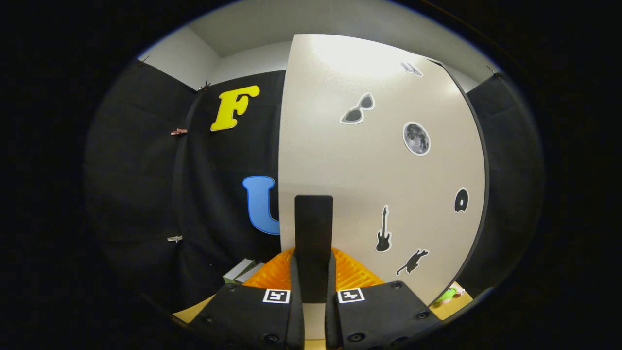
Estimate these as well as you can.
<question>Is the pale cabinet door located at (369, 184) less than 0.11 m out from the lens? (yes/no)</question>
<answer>no</answer>
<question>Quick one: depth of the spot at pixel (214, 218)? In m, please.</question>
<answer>I'd say 0.617 m.</answer>
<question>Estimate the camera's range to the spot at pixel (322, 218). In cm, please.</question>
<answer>I'd say 13.1 cm.</answer>
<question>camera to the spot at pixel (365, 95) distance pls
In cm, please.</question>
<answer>The camera is 15.9 cm from the spot at pixel (365, 95).</answer>
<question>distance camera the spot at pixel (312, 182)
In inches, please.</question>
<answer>Approximately 6.3 in.</answer>
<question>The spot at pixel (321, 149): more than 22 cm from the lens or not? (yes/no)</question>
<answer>no</answer>
